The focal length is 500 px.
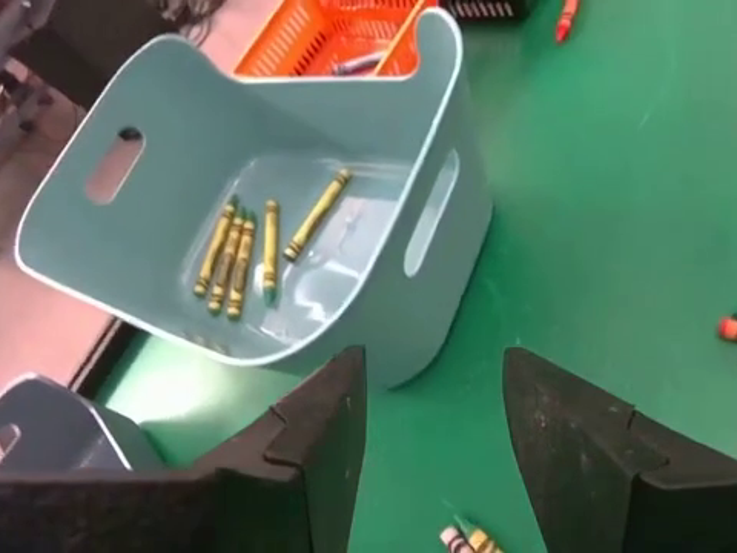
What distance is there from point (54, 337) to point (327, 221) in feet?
6.69

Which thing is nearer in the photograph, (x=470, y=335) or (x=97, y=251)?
(x=470, y=335)

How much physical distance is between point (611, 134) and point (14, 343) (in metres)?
2.45

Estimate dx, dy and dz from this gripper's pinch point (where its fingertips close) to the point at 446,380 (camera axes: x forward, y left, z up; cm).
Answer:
(16.7, -2.8, -3.8)

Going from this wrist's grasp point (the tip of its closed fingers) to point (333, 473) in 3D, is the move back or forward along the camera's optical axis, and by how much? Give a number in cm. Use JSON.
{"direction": "back", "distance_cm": 3.8}

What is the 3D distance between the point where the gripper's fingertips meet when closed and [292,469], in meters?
0.06

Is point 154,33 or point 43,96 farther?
point 43,96

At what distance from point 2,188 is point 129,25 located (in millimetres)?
1261

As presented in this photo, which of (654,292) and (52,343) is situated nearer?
(654,292)

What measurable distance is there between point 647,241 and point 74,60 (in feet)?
7.57

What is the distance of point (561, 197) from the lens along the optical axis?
29.0 cm

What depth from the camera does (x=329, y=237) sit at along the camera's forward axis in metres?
0.36

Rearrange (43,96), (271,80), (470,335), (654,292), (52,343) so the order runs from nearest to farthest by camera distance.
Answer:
1. (654,292)
2. (470,335)
3. (271,80)
4. (52,343)
5. (43,96)

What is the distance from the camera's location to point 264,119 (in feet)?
1.27

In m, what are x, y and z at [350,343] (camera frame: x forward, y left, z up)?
(0.197, 0.007, -0.026)

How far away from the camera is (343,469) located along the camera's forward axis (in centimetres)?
7.7

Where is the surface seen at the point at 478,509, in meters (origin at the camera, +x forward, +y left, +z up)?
(0.240, -0.054, -0.114)

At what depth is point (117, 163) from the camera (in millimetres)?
396

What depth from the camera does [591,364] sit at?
0.797 ft

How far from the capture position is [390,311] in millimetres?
207

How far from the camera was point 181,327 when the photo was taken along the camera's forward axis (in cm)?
35.3

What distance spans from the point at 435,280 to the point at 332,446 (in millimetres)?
177

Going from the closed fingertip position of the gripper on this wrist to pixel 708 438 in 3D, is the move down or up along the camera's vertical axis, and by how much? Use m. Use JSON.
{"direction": "down", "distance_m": 0.051}

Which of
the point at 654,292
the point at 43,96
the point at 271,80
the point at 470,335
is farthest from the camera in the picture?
the point at 43,96

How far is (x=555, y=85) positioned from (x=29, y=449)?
0.44m

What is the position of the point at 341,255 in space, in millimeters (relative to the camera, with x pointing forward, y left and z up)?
(346, 18, 14)

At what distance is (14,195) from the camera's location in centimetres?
267.8
